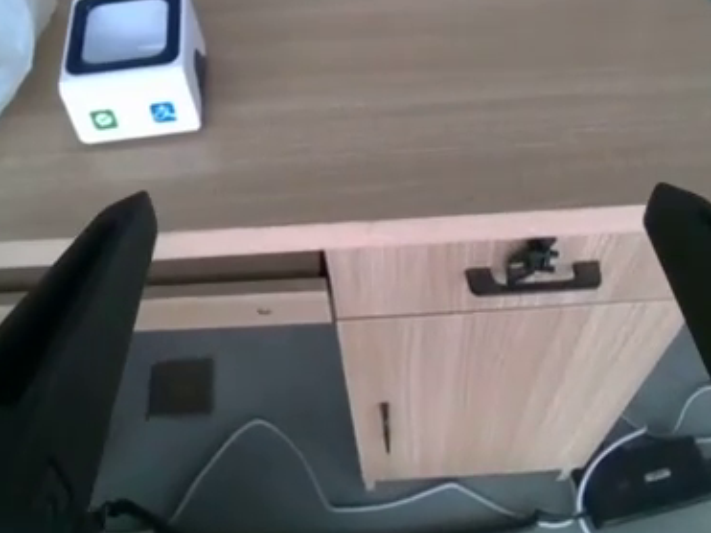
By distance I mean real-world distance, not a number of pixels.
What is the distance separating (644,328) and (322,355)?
666 mm

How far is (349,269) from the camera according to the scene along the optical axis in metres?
0.497

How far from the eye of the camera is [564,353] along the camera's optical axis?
652 mm

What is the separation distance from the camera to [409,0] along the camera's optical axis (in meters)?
0.584

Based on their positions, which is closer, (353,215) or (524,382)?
(353,215)

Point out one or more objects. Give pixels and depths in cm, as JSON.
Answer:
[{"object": "scanner", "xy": [129, 62], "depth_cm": 45.2}]

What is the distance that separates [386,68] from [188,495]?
0.821 m

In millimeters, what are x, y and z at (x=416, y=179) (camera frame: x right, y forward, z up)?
(45, 454, 64)

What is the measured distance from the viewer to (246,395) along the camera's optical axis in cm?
114.1

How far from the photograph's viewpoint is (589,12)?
0.562m

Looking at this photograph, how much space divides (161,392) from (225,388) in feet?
0.380

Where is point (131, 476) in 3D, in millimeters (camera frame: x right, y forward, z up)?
(-380, 1072, -357)

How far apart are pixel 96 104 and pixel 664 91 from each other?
0.444 metres

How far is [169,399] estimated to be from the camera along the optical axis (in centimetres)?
113.9

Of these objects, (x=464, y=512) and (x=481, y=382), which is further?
(x=464, y=512)

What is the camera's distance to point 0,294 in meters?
0.538

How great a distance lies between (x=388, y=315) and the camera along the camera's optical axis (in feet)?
1.847

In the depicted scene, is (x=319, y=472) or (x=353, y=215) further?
(x=319, y=472)
